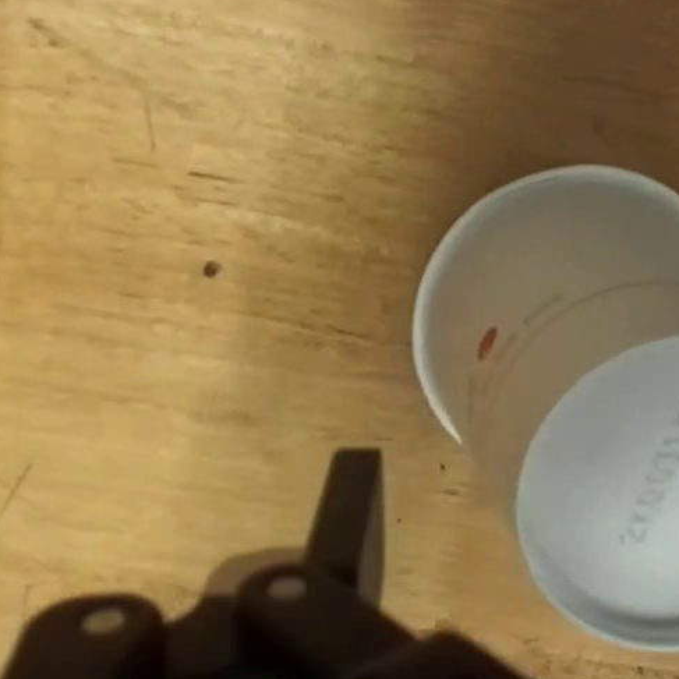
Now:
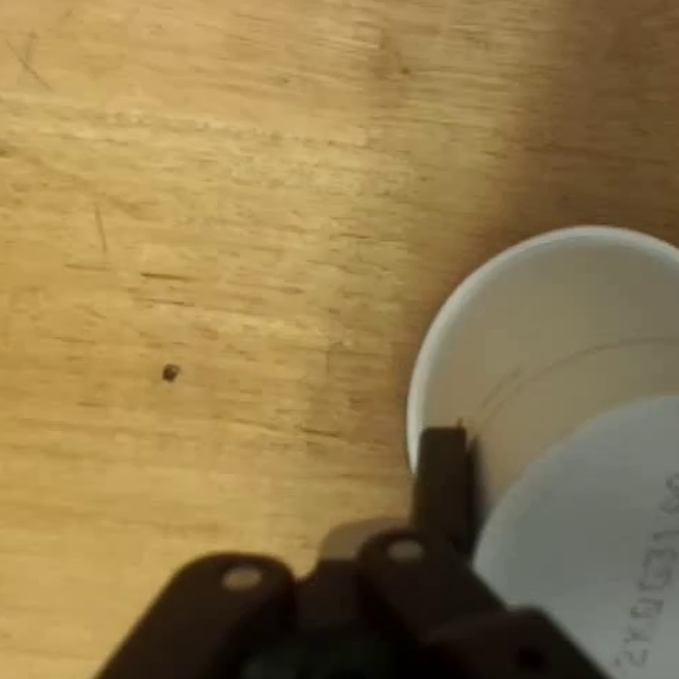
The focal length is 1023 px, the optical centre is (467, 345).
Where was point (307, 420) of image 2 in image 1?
[340, 321]
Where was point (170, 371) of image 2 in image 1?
[211, 268]
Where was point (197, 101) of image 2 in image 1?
[251, 6]
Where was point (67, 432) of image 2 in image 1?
[106, 321]
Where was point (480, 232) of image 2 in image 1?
[515, 153]
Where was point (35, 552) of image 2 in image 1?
[70, 432]
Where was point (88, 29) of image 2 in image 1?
out of view
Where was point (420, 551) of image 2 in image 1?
on the gripper
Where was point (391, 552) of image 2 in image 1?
on the gripper
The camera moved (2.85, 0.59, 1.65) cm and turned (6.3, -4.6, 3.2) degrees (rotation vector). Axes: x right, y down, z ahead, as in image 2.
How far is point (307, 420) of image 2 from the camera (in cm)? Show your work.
Match in image 1: (340, 321)
Lens distortion: small
Without the rotation = (340, 321) rotated by (-6.3, 4.6, -3.2) degrees = (424, 438)
Disparity in x = 424 - 307 = 117 px
Pixels from centre = 424 - 467 = -43 px
Depth = (focal length * move right - pixels from centre * move ahead) / disparity = (1023 * 2.85 - (-43) * 1.65) / 117 = (2915.55 - (-70.95)) / 117 = 2986.5 / 117 = 25.5 cm
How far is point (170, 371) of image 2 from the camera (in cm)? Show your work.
Match in image 1: (211, 268)
Lens distortion: small
Without the rotation = (211, 268) rotated by (-6.3, 4.6, -3.2) degrees = (296, 393)
Disparity in x = 296 - 170 = 126 px
Pixels from centre = 296 - 467 = -171 px
Depth = (focal length * move right - pixels from centre * move ahead) / disparity = (1023 * 2.85 - (-171) * 1.65) / 126 = (2915.55 - (-282.15)) / 126 = 3197.7 / 126 = 25.4 cm
